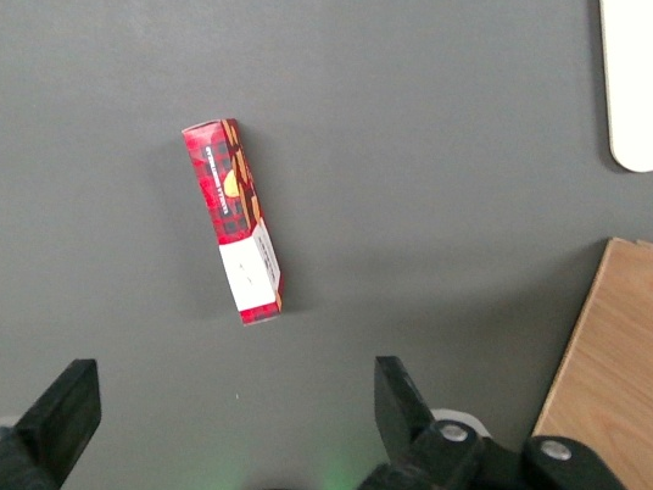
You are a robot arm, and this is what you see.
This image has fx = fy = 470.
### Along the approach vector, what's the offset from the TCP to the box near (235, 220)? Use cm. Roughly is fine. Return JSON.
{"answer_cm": 32}

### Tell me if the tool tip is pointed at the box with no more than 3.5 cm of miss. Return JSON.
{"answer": true}

